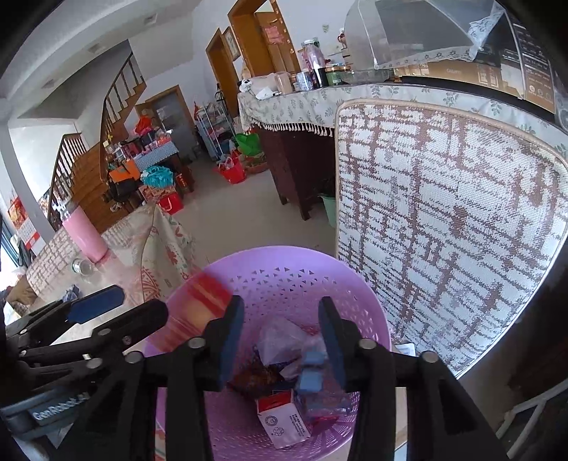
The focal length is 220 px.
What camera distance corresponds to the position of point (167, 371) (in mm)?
64

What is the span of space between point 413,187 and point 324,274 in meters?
0.19

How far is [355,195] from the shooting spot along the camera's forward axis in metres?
0.39

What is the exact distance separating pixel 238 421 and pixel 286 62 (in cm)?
300.7

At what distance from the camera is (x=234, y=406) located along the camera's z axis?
0.23 m

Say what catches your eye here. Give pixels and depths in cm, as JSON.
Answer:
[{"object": "red-and-white carton", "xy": [284, 418], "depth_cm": 17.7}, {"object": "red cigarette box", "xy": [202, 301], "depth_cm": 22.9}, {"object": "purple perforated basket", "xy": [277, 252], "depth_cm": 22.9}, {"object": "small light-blue box", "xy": [312, 372], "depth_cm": 22.9}]

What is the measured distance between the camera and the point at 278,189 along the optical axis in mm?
1742

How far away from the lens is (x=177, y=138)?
4.05 meters

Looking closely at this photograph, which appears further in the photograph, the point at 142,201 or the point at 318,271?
the point at 142,201

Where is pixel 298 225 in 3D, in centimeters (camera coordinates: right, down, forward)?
(13.2, -13.7, 157.7)

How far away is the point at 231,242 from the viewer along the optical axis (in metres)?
1.66

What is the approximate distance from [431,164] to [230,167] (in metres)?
2.55

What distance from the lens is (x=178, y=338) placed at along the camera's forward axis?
19.5 centimetres

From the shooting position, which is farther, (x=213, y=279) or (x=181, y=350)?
(x=213, y=279)

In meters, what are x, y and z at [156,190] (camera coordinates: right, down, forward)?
(-1.517, -0.656, 2.297)

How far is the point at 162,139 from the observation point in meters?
2.35

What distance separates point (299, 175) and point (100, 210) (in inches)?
122.74

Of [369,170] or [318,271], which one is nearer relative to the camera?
[318,271]
